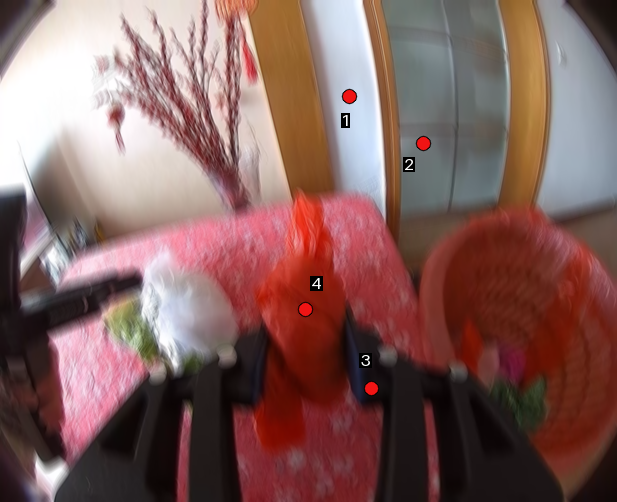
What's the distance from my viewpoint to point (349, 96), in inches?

25.4in

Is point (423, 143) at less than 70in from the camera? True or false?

True

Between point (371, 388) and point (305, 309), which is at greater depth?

Point (305, 309)

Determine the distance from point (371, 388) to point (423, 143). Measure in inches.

50.3in

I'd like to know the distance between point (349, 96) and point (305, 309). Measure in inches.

30.4in

